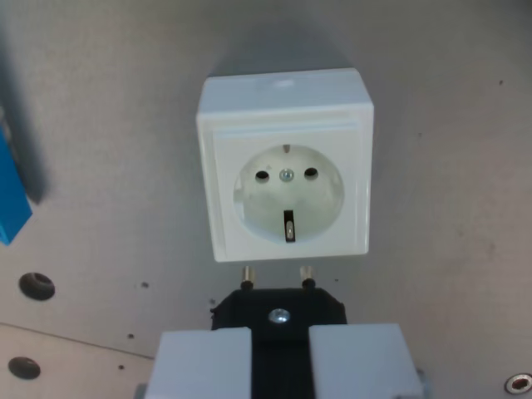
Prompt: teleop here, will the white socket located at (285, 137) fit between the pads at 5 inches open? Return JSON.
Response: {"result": true}

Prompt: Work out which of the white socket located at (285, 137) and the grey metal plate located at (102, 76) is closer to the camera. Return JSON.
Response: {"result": "white socket"}

